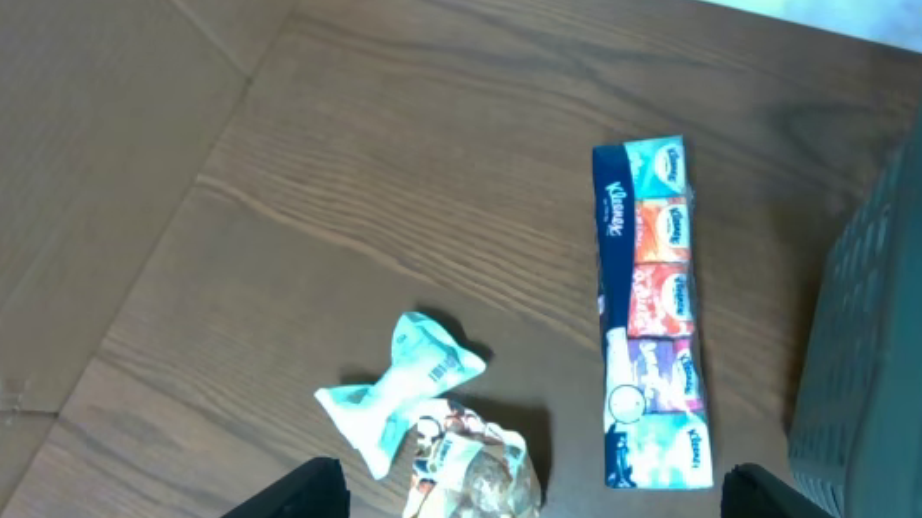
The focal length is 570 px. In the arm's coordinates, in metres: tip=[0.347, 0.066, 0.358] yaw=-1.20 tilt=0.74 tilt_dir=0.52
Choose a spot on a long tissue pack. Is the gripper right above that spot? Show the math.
Long tissue pack: at (652, 317)
Going straight down, the gripper lands at: (593, 460)
Gap right in the image ≈ 0.046 m
Gap up in the image ≈ 0.100 m
Image right, in the arm's axes = (cos(yaw), sin(yaw)) = (cos(-1.20), sin(-1.20)) = (0.362, -0.932)
Image up, in the arm's axes = (-sin(yaw), cos(yaw)) = (0.932, 0.362)
Move = gap right · image right + gap up · image up = 0.046 · (0.362, -0.932) + 0.100 · (0.932, 0.362) = (0.110, -0.007) m
Target = tip + move = (0.347, 0.066) + (0.110, -0.007) = (0.457, 0.059) m
Distance to move = √(0.110² + (-0.007)²) = 0.110 m
Lined up (within 0.02 m)? 0.110 ≥ 0.02, so no
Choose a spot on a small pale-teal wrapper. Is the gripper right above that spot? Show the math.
Small pale-teal wrapper: at (401, 387)
Going straight down, the gripper lands at: (593, 460)
Gap right in the image ≈ -0.149 m
Gap up in the image ≈ 0.054 m
Image right, in the arm's axes = (cos(yaw), sin(yaw)) = (cos(-1.20), sin(-1.20)) = (0.362, -0.932)
Image up, in the arm's axes = (-sin(yaw), cos(yaw)) = (0.932, 0.362)
Move = gap right · image right + gap up · image up = -0.149 · (0.362, -0.932) + 0.054 · (0.932, 0.362) = (-0.004, 0.158) m
Target = tip + move = (0.347, 0.066) + (-0.004, 0.158) = (0.343, 0.224) m
Distance to move = √((-0.004)² + 0.158²) = 0.158 m
Lined up (within 0.02 m)? 0.158 ≥ 0.02, so no
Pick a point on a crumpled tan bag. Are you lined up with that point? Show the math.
Crumpled tan bag: at (470, 517)
Going straight down, the gripper lands at: (593, 460)
Gap right in the image ≈ -0.090 m
Gap up in the image ≈ -0.041 m
Image right, in the arm's axes = (cos(yaw), sin(yaw)) = (cos(-1.20), sin(-1.20)) = (0.362, -0.932)
Image up, in the arm's axes = (-sin(yaw), cos(yaw)) = (0.932, 0.362)
Move = gap right · image right + gap up · image up = -0.090 · (0.362, -0.932) + (-0.041) · (0.932, 0.362) = (-0.071, 0.069) m
Target = tip + move = (0.347, 0.066) + (-0.071, 0.069) = (0.276, 0.135) m
Distance to move = √((-0.071)² + 0.069²) = 0.099 m
Lined up (within 0.02 m)? 0.099 ≥ 0.02, so no
